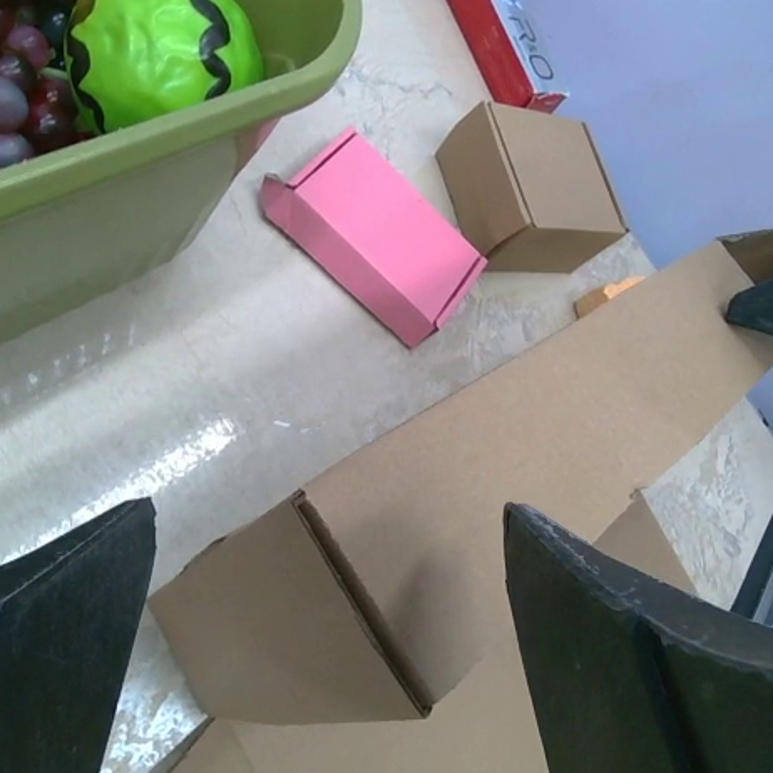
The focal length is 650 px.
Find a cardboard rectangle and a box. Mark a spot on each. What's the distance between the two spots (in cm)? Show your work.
Cardboard rectangle: pixel (348, 209), depth: about 40.5 cm
Box: pixel (536, 204), depth: about 44.6 cm
Gap in the image plane: about 12.9 cm
Depth gap = 44.6 - 40.5 = 4.1 cm
Total distance = sqrt(gap in the image plane^2 + depth gap^2) = sqrt(12.9^2 + 4.1^2) = 13.5 cm
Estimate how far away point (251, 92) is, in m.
0.205
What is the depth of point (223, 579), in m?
0.207
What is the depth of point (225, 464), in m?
0.339
